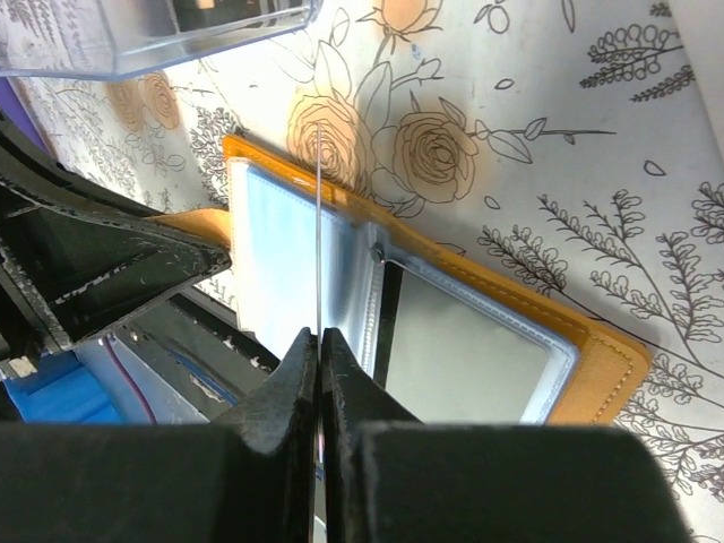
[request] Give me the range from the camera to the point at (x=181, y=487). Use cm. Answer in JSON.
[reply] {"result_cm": 3.0}
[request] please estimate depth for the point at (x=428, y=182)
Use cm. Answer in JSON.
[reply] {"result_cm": 14.1}
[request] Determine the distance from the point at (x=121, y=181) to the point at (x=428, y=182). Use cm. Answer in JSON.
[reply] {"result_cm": 23.5}
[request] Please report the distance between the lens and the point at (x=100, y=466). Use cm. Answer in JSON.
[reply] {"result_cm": 3.1}
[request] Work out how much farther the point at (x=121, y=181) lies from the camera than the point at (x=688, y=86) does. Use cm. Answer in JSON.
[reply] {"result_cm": 20.7}
